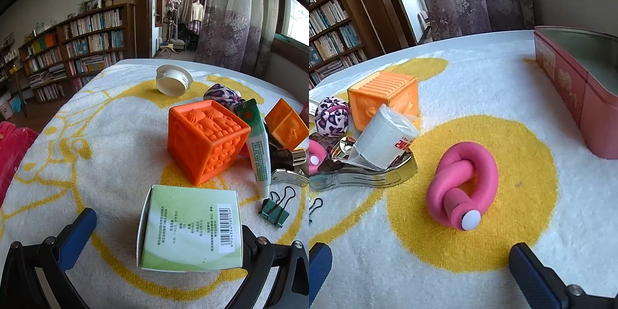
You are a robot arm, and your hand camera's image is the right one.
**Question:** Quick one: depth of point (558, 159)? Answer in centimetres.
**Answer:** 16.3

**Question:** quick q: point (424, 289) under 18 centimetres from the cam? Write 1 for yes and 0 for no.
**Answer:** 1

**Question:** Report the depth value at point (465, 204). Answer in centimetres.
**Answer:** 10.3

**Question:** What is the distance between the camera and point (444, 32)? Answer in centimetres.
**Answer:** 75.5

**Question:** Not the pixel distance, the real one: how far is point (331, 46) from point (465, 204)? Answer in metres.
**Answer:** 1.847

